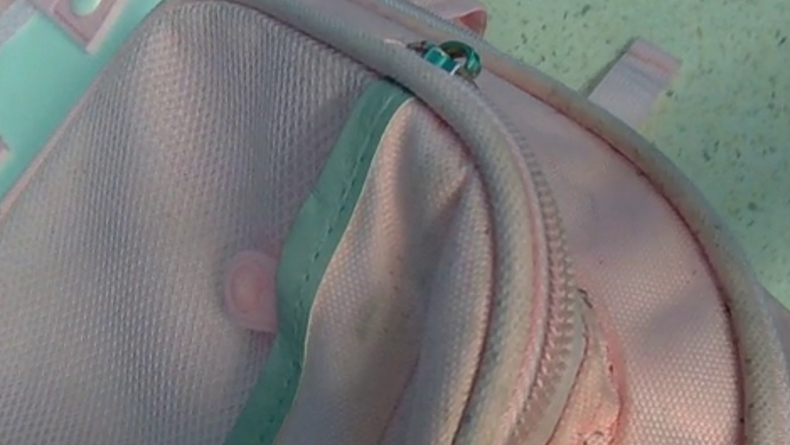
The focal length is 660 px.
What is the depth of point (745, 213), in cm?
29.7
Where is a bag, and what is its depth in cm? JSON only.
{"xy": [266, 267], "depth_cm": 12.3}
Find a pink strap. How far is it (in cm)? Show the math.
Location: (630, 90)
Edges: (611, 65), (659, 97)
Size in pixels = sqrt((659 - 611)**2 + (97 - 65)**2) = 58 px
Physical size ~ 2.8 cm
Depth = focal length * physical size / size in pixels = 660 * 2.8 / 58 = 31.9 cm
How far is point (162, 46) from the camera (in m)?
0.131
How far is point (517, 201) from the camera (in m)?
0.086
